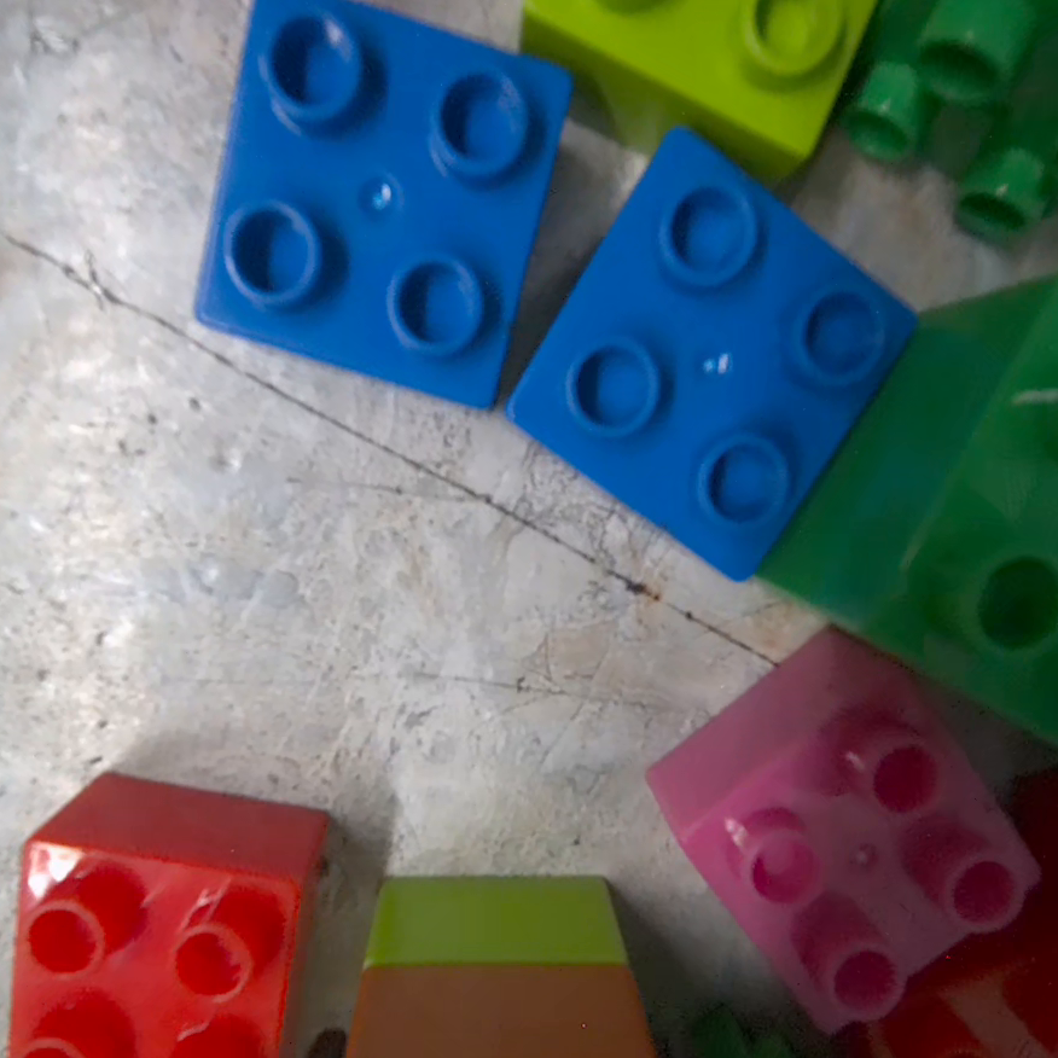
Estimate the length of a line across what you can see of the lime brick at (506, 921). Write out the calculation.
Actual span ≈ 3.1 cm
Opposite edges: (374, 923), (617, 921)
Span in pixels = sqrt((617 - 374)^2 + (923 - 921)^2) = 243 px
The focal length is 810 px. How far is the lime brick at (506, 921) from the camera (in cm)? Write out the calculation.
Distance from the camera = focal length * actual span / span in pixels = 810 * 3.1 / 243 = 10.3 cm
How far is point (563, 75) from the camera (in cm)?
7.7
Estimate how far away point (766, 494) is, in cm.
8.4
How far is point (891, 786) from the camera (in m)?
0.091
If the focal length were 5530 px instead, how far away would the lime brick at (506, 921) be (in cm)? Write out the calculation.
Distance from the camera = focal length * actual span / span in pixels = 5530 * 3.1 / 243 = 70.5 cm
